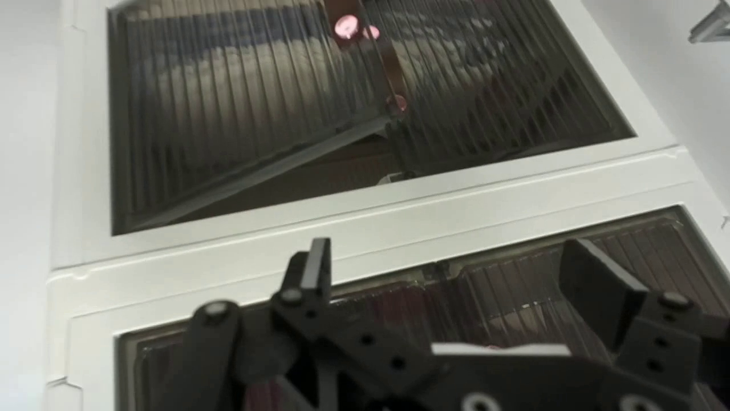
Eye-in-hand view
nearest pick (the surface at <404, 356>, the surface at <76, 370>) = The surface at <404, 356>
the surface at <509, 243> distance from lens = 300 mm
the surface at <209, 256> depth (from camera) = 265 mm
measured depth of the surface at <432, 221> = 297 mm
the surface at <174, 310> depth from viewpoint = 249 mm
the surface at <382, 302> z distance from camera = 278 mm
